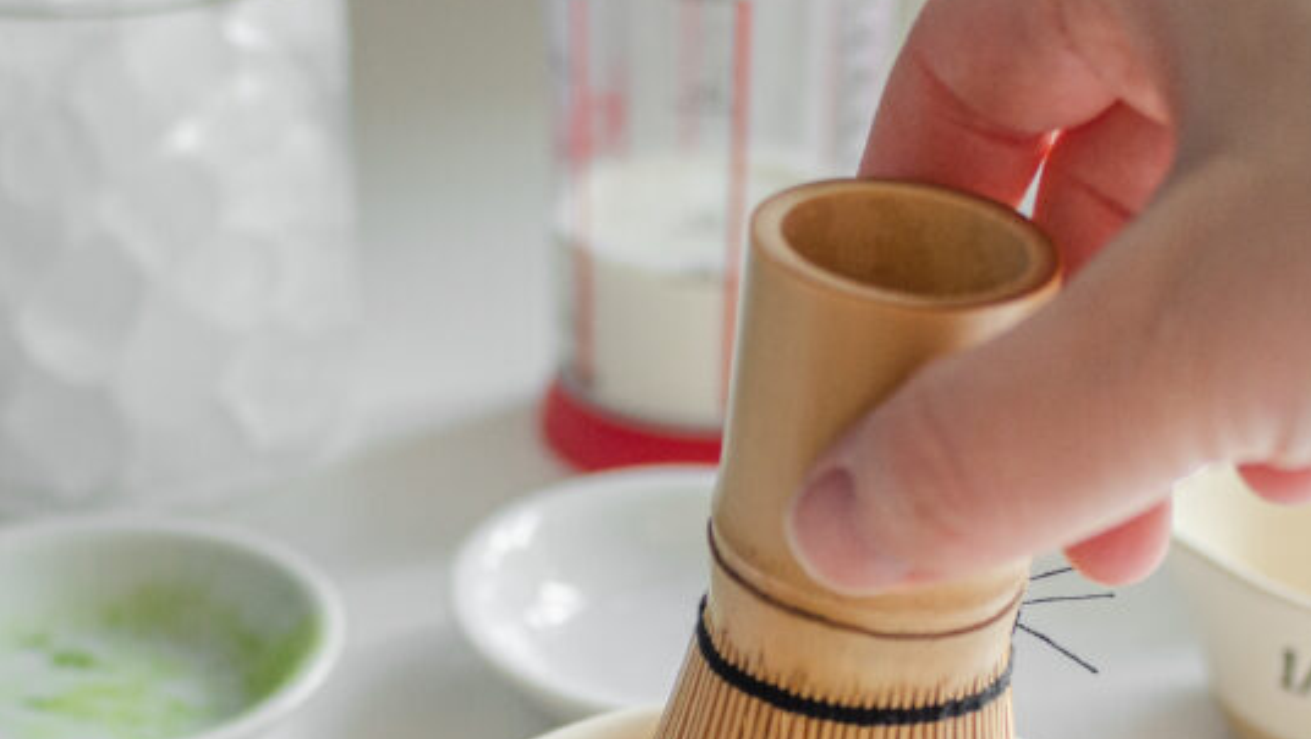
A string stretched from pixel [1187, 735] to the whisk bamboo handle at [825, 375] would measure 18.2 cm.
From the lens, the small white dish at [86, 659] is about 47.0 cm away.
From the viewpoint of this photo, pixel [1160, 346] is 29.0 cm away.
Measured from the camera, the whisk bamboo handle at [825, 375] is 30.5 cm away.
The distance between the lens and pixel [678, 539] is 49.8 cm.
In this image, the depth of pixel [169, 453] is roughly 51.1 cm.
